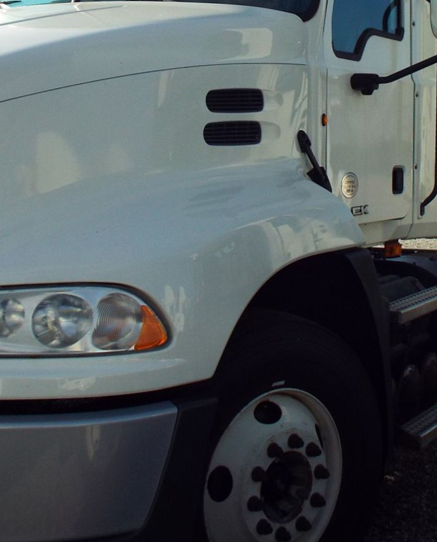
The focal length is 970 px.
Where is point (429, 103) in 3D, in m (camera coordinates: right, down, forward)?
(1.05, -0.83, 4.78)

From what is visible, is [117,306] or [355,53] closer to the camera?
[117,306]

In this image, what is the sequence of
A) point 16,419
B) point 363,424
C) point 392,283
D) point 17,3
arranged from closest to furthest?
point 16,419, point 363,424, point 17,3, point 392,283

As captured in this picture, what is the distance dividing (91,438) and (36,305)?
360 mm

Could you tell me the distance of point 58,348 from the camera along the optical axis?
2.52 m

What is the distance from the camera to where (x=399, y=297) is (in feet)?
15.4

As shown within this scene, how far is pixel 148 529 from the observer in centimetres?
264

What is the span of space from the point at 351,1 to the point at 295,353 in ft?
5.47

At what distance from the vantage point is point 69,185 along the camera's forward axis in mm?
2768

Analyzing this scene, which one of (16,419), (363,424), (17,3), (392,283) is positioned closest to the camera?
(16,419)

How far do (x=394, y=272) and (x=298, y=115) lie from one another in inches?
71.5

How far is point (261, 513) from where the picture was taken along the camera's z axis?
3.12m

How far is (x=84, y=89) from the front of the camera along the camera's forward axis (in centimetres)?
285

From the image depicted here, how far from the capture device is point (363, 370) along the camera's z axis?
354 cm

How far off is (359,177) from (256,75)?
0.91 m

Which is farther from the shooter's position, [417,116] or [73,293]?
[417,116]

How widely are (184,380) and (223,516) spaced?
58 cm

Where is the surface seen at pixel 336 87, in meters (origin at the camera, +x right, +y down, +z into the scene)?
(0.48, -0.74, 3.86)

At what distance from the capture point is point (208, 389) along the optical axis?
2.79 metres

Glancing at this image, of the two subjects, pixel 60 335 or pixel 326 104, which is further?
pixel 326 104

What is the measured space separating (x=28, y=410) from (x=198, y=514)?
0.68m

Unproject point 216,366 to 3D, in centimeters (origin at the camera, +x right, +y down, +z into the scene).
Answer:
(-1, 27, 281)

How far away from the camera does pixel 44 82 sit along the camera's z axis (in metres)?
2.78
